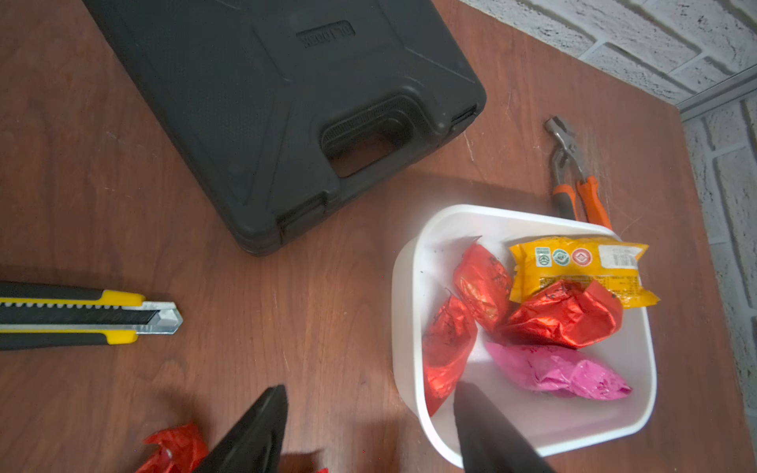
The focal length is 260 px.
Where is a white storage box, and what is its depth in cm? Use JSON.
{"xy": [561, 424], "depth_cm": 20.6}
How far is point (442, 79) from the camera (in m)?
0.217
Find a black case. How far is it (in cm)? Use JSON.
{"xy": [266, 82], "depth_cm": 16.8}
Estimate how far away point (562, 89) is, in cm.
39.0
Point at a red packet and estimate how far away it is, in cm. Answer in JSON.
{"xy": [482, 280], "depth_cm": 24.1}
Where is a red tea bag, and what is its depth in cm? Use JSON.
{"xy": [450, 334], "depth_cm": 21.8}
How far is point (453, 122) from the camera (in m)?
0.220
